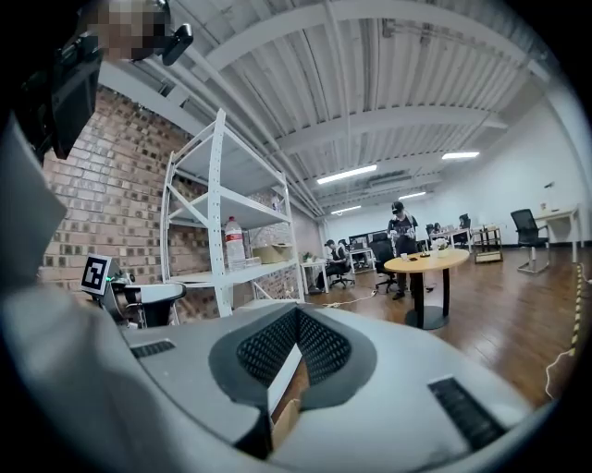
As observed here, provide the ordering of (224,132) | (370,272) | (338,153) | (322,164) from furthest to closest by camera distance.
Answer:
(370,272)
(322,164)
(338,153)
(224,132)

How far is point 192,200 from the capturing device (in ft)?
3.467

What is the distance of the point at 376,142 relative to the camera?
2296 mm

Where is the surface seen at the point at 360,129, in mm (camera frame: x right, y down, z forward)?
(972, -1544, 1687)

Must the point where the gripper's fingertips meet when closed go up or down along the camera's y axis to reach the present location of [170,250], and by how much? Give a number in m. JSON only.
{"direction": "down", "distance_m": 0.075}

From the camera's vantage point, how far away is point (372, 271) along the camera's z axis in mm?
4099

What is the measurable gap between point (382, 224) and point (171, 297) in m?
5.514

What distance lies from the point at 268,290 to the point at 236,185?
1447 millimetres

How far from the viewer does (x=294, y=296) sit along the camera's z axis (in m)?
2.656

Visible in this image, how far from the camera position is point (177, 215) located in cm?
79.4

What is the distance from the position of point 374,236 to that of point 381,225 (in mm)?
2181

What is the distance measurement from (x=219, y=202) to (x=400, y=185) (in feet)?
16.273

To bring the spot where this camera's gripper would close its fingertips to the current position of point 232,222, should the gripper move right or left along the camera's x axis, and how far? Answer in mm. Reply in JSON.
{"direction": "left", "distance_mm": 375}

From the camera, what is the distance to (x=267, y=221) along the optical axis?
1.290 metres

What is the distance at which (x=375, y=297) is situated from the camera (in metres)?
2.190

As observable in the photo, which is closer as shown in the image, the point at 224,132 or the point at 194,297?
the point at 224,132

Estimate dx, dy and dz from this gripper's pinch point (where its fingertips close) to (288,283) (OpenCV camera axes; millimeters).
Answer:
(-121, 882, 2410)

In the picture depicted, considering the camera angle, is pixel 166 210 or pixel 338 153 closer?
pixel 166 210

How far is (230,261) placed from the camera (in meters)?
0.764

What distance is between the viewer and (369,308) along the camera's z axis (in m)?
1.891

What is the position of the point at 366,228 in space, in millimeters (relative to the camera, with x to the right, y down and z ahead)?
(2623, -168, 4768)

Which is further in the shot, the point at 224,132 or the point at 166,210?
the point at 166,210

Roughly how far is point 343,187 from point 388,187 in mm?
1426

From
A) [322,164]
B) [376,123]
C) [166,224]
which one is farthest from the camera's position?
[322,164]

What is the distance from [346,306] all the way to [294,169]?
2.650m

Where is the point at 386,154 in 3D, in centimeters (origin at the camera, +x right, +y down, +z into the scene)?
(215.1, -185.6, 269.4)

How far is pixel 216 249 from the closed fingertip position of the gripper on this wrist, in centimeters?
53.2
